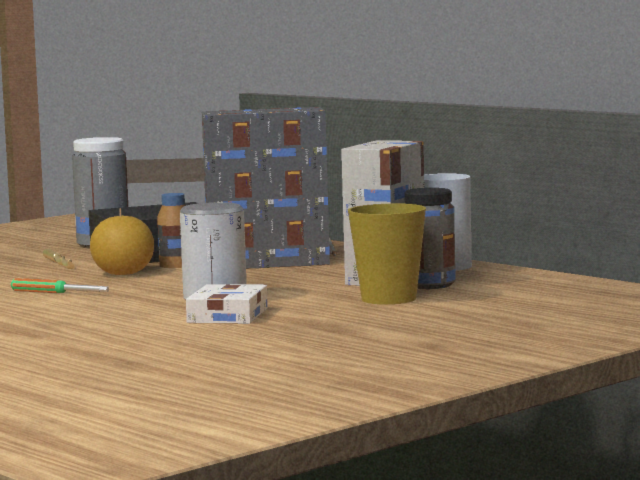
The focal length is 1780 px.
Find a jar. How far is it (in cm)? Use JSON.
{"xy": [435, 237], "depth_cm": 207.9}
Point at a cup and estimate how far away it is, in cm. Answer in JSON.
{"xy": [387, 250], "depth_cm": 199.1}
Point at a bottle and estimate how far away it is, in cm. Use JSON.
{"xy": [170, 230], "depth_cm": 228.6}
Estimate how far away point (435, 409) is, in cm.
156.0
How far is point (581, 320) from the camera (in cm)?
189.0
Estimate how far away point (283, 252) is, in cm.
227.3
